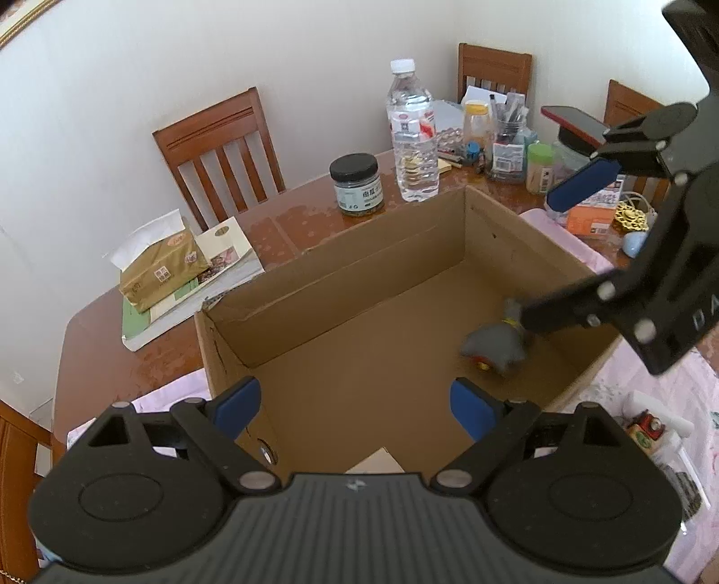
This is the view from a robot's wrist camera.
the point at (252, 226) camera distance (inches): 21.4
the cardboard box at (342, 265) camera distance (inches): 12.5
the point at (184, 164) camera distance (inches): 38.6
